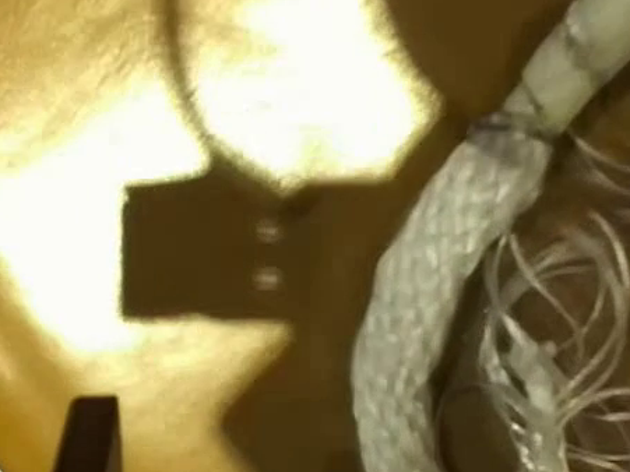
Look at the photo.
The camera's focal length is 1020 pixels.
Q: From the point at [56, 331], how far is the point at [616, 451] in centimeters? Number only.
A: 13.7
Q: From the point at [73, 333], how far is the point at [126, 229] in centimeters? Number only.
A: 3.1
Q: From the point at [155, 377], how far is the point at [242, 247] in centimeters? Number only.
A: 4.1
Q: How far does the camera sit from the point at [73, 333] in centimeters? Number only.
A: 25.2
